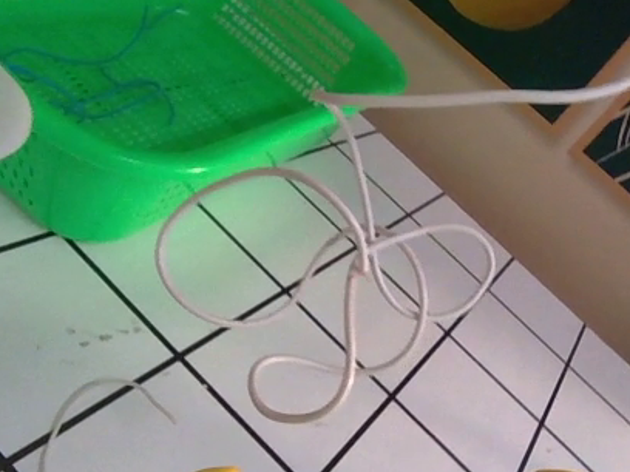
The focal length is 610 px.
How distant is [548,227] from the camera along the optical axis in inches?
26.01

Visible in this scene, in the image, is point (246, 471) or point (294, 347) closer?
point (246, 471)

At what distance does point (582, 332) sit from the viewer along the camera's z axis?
587 millimetres

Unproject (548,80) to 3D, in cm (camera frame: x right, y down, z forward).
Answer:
(24.4, -16.2, 62.7)

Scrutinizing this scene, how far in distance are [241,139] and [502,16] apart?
0.42 m

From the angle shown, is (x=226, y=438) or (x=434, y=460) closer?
(x=226, y=438)

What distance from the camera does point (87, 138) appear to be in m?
0.27

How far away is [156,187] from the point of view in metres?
0.32

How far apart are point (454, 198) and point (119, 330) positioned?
0.47m

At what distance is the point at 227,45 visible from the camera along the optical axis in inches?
23.91

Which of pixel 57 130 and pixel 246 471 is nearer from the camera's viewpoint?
pixel 57 130

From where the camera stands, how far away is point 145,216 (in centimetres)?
35.5

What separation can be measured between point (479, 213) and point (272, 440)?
45.2 cm

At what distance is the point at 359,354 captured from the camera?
1.329 feet

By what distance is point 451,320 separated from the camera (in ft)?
1.60

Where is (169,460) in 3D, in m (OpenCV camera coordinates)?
(-0.069, 0.107, 0.291)

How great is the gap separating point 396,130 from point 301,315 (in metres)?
0.39
